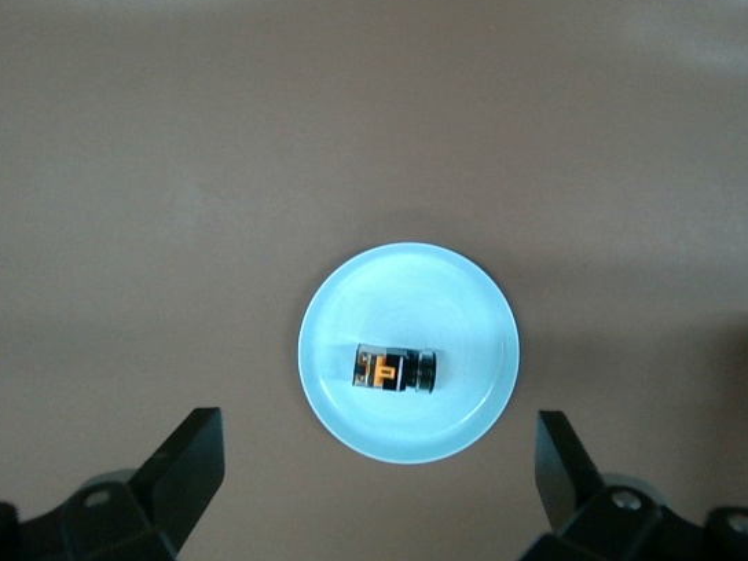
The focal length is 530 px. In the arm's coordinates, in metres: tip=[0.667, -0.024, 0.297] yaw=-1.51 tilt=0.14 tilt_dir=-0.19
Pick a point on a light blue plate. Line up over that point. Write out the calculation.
Light blue plate: at (403, 294)
Going straight down, the gripper lands at: (390, 325)
Gap right in the image ≈ 0.011 m
Gap up in the image ≈ 0.027 m
Image right, in the arm's axes = (cos(yaw), sin(yaw)) = (cos(-1.51), sin(-1.51)) = (0.061, -0.998)
Image up, in the arm's axes = (-sin(yaw), cos(yaw)) = (0.998, 0.061)
Move = gap right × image right + gap up × image up = 0.011 × (0.061, -0.998) + 0.027 × (0.998, 0.061) = (0.028, -0.009) m
Goal = tip + move = (0.667, -0.024) + (0.028, -0.009) = (0.695, -0.033) m
Length of the move = √(0.028² + (-0.009)²) = 0.029 m
Already lined up (within 0.02 m)? 0.029 ≥ 0.02, so no
